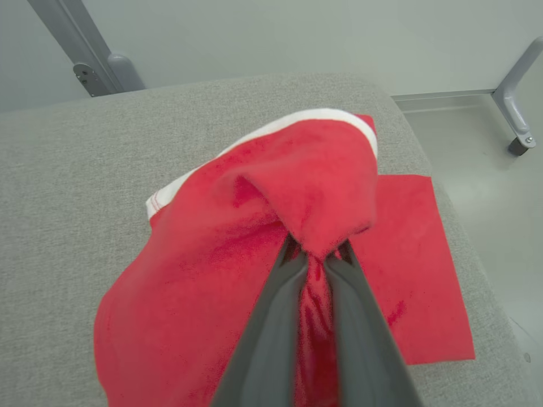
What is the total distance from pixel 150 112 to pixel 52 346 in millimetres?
219

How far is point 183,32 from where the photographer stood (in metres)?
0.540

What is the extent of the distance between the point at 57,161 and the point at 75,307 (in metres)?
0.139

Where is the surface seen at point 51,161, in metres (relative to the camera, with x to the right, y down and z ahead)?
(-0.199, -0.038, 0.274)

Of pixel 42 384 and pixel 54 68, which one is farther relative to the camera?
pixel 54 68

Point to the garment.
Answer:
[305, 186]

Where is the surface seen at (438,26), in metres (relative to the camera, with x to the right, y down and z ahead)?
(0.365, -0.389, 0.564)

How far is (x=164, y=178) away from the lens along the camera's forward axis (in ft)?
0.851

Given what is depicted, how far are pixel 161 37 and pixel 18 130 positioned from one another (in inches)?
13.68

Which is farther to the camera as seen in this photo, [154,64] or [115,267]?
[154,64]

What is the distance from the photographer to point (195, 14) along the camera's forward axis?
20.18 inches

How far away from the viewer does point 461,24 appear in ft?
1.806

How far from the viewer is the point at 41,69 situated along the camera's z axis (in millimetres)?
562

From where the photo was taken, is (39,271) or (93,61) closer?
(39,271)

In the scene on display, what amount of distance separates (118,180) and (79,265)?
7.7 cm

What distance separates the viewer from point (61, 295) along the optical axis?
21.6cm

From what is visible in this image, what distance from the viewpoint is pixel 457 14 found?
0.536m

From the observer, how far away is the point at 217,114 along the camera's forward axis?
0.991 feet
